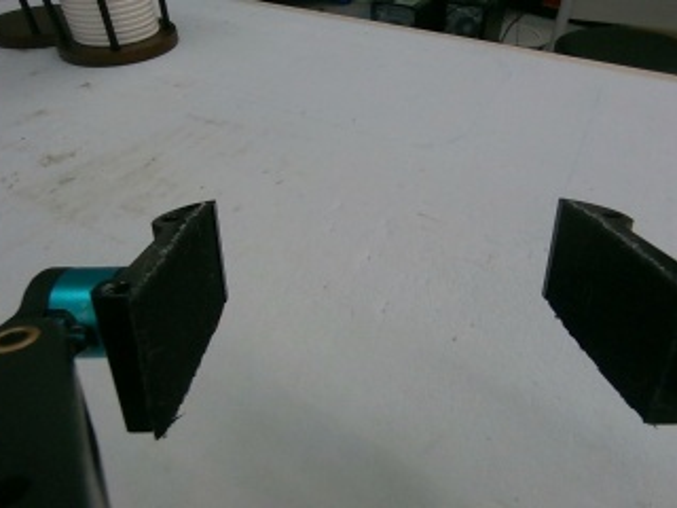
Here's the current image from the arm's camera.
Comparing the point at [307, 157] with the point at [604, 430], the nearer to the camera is the point at [604, 430].
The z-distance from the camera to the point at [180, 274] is 8.9 cm.
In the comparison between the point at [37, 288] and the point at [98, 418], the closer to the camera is the point at [37, 288].
